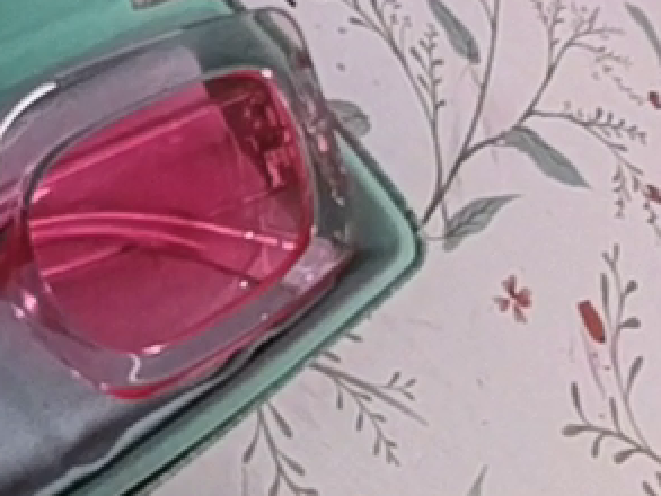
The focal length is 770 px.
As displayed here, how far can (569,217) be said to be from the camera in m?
0.186

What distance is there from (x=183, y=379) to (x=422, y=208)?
70mm

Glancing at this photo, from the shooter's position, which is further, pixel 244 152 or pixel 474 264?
pixel 474 264

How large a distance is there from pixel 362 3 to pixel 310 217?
7.4cm

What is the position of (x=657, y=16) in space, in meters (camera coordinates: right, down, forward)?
(0.129, -0.086, 0.273)

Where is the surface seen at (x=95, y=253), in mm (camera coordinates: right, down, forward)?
(-34, 1, 110)

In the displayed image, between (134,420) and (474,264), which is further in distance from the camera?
(474,264)

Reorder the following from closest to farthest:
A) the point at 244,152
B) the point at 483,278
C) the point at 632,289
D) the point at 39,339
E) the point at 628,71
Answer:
1. the point at 39,339
2. the point at 244,152
3. the point at 483,278
4. the point at 632,289
5. the point at 628,71

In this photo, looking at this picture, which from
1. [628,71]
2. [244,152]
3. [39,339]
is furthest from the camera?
[628,71]

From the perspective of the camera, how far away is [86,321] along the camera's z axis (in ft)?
0.350

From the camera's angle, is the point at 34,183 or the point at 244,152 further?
the point at 244,152

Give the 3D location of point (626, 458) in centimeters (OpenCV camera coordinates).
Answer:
(6.8, 4.7, 16.3)

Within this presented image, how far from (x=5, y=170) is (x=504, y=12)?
0.514 feet

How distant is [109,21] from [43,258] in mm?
43

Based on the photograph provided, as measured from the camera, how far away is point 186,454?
111 millimetres

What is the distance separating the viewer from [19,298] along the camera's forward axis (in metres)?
0.101

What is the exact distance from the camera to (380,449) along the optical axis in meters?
0.132

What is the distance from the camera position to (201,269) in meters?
0.119

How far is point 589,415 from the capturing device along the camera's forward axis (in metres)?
0.162

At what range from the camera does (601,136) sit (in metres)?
0.211

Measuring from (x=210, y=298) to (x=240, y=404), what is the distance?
1.7 cm

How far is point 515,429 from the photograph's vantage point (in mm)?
149

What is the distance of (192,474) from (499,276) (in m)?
0.082
